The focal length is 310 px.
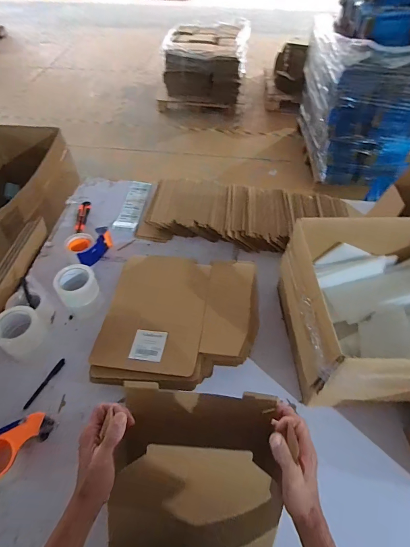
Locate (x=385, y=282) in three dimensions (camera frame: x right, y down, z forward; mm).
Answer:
(489, 26, 851)

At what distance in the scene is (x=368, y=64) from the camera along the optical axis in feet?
6.567

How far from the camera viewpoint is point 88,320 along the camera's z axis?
37.74 inches

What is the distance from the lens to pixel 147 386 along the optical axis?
551 mm

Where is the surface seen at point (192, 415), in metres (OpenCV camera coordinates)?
(-0.022, 0.249, 0.553)

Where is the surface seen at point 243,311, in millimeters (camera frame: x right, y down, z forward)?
(101, 100, 826)

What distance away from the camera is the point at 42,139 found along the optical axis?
2.035 m

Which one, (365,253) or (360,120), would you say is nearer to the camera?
(365,253)

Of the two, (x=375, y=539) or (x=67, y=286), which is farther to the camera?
(x=375, y=539)

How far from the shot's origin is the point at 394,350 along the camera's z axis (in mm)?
717

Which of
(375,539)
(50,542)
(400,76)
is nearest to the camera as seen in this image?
(50,542)

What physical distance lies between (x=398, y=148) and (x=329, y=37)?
0.950 m

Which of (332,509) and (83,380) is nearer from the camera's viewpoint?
(83,380)

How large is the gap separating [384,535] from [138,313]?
106.1cm

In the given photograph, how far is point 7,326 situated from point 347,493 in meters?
1.211

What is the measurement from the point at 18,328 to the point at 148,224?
548mm

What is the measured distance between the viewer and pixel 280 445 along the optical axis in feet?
1.448

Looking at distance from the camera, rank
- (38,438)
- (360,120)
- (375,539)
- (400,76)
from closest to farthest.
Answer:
(38,438) < (375,539) < (400,76) < (360,120)

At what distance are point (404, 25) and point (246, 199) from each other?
1.916 m

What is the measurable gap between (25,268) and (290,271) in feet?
2.812

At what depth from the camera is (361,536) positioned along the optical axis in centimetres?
102.7

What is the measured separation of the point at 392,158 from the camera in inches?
95.74

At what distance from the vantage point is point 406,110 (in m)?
2.169
